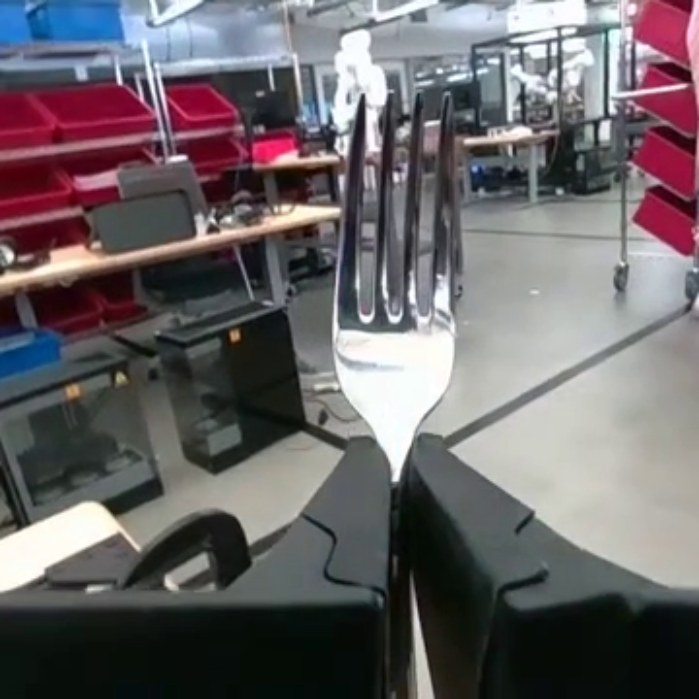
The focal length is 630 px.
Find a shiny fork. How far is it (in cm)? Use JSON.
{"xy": [393, 303], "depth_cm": 12.0}
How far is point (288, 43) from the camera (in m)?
4.762
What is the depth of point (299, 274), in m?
4.635
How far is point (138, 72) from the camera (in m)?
3.984
